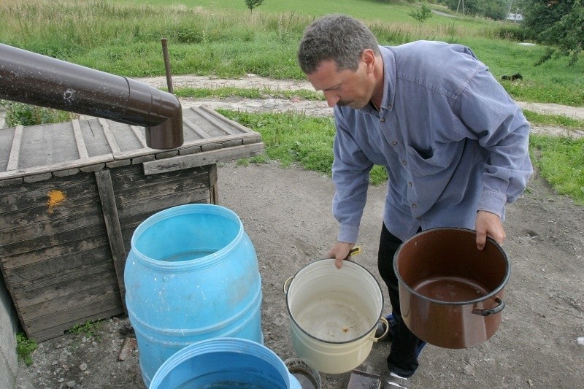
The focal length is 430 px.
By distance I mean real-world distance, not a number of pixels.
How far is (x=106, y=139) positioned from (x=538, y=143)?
6.06m

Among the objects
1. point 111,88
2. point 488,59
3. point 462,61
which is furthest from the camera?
point 488,59

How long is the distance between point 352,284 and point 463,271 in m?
0.58

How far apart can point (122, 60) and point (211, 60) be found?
6.85 ft

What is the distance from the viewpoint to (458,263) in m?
2.09

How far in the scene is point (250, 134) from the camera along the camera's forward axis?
2900 millimetres

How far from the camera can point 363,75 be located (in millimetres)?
1782

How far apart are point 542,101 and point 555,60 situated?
7219 millimetres

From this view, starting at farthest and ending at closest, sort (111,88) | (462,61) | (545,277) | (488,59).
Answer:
1. (488,59)
2. (545,277)
3. (462,61)
4. (111,88)

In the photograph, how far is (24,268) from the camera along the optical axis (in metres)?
2.63

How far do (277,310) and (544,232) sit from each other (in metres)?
2.93

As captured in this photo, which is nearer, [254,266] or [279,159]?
[254,266]

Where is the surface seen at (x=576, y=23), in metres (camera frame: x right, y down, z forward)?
(9.74, -5.85, 14.77)

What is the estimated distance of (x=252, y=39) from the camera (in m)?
13.6

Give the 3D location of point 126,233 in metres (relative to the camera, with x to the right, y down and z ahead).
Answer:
(-1.09, 0.26, 2.84)

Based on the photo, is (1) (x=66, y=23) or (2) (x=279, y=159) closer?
(2) (x=279, y=159)

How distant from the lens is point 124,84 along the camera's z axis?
1517 mm

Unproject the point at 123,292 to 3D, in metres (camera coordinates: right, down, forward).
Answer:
(-1.17, 0.68, 2.99)

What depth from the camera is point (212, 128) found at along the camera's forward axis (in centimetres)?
312

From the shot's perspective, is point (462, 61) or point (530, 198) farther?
point (530, 198)

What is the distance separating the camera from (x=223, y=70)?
10.2 meters

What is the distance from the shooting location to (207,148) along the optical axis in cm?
272

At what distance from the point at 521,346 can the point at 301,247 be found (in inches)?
75.0
